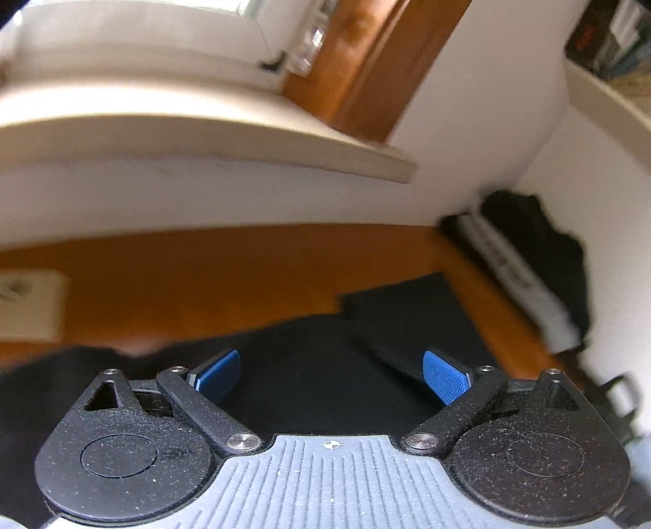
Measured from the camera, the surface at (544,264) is 47.7 centimeters away.
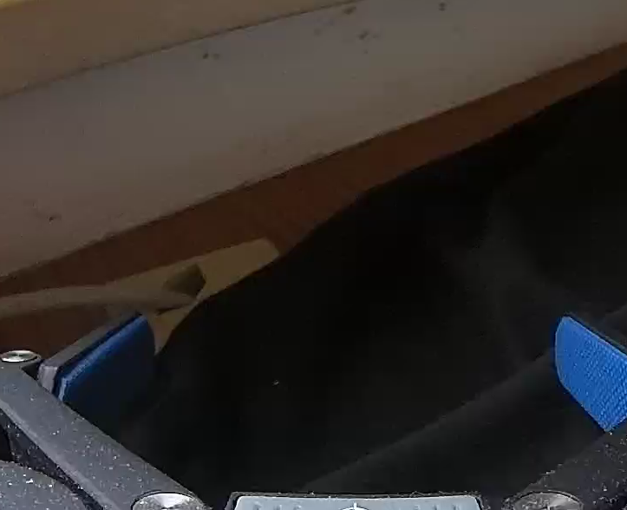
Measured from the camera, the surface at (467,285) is 20.3 centimeters away.
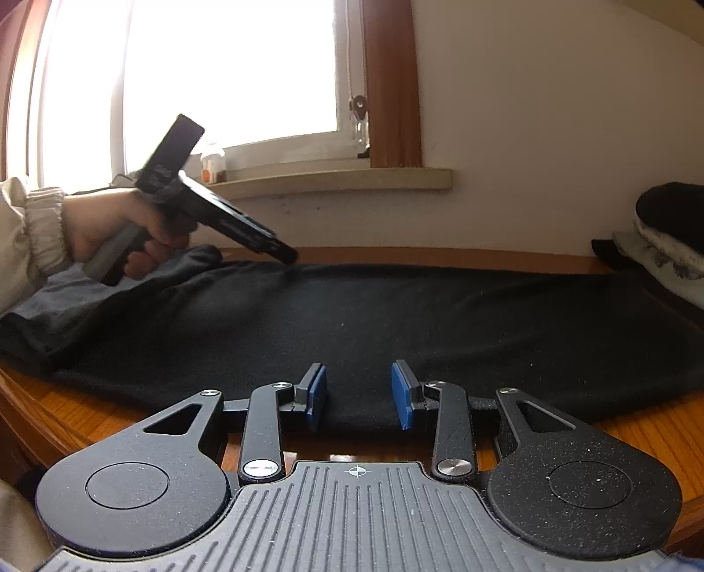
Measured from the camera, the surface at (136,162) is 69.2 centimeters away.
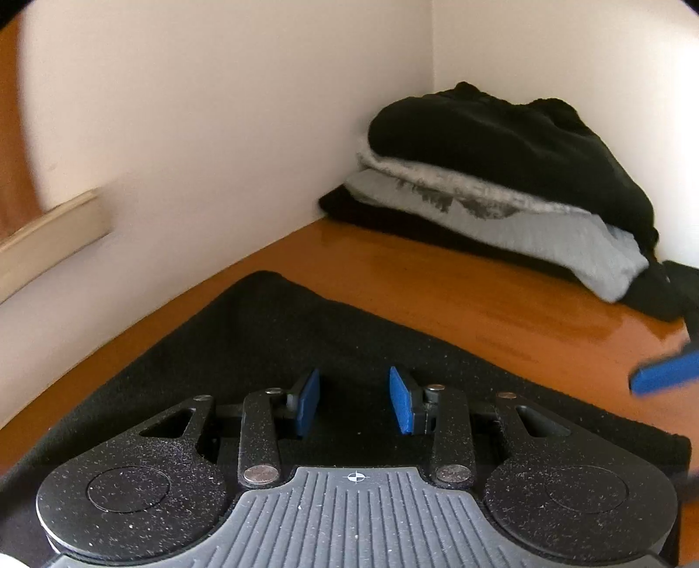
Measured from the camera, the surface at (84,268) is 17.7 centimeters away.
